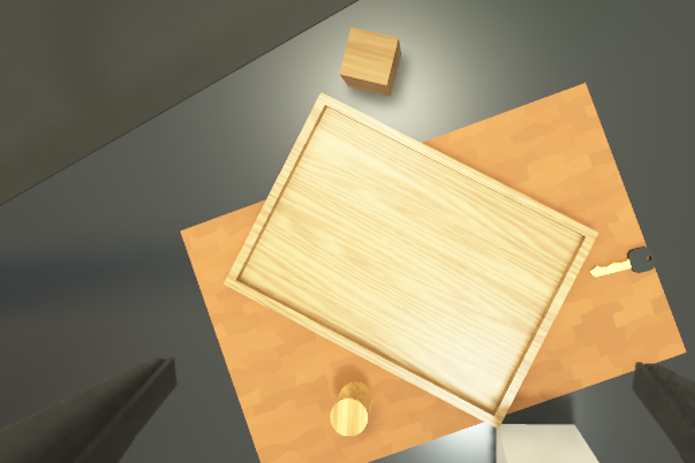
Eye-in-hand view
Given the gripper's current pointing direction, how far ahead of the fingertips is the tray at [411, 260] (m)?
0.265 m

Is the closest approach of the TCP's axis to the tray within 0.033 m?
No

lateral offset of the cylinder from the gripper fingers (m)?
0.043 m left

Compute the displacement from the fingertips to the cube at [371, 61] in the end-effector frame. Use m.
0.028 m left / 0.084 m up / 0.270 m forward

Measure the gap from the fingertips to point [569, 372]. Use m.
0.318 m

Sideways and up-down adjustment to point the claw at point [551, 89] (m)?
0.117 m right / 0.064 m up

If the gripper moves 0.45 m in the direction it points, is it still short of the key, or not?
No

